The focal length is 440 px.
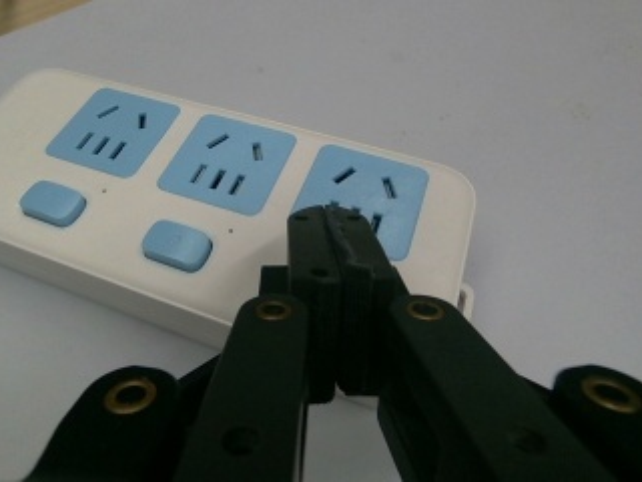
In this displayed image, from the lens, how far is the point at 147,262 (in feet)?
0.379

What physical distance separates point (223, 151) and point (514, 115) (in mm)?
125

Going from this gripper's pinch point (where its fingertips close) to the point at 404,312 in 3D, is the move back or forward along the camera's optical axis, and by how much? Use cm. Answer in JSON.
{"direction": "back", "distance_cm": 3.8}

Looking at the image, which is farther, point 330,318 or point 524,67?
point 524,67

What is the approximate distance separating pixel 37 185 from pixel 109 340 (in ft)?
0.170

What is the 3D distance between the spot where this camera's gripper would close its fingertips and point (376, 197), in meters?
0.027

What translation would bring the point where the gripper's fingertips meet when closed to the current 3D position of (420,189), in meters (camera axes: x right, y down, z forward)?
(0.026, -0.022, 0.015)

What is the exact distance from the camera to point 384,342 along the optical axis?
0.259ft

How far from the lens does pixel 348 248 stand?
87 millimetres

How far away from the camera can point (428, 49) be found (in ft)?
0.687

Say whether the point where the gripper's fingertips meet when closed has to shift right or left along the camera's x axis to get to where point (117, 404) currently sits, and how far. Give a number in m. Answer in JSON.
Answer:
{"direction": "left", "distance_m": 0.030}

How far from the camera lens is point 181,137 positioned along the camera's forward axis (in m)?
0.139

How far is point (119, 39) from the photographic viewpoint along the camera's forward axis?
21.2 centimetres

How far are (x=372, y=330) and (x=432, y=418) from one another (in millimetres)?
22

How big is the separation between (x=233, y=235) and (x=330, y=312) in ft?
0.165

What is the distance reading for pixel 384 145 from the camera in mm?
177

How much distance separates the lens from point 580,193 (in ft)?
0.546

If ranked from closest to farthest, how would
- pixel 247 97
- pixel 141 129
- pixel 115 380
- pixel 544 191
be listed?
pixel 115 380
pixel 141 129
pixel 544 191
pixel 247 97

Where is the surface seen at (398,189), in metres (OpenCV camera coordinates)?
(0.022, -0.015, 0.128)

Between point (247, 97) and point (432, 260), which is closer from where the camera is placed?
point (432, 260)

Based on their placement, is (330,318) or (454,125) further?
(454,125)

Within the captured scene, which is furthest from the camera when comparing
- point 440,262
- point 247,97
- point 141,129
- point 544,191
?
point 247,97

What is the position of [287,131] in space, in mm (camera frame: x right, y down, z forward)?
(-11, -35, 141)

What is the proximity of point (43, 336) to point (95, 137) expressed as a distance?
0.066m

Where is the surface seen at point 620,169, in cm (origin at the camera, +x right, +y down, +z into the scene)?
(11.4, -2.7, 17.3)

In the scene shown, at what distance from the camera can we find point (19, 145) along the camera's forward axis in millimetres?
136

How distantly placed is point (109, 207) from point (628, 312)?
163 mm
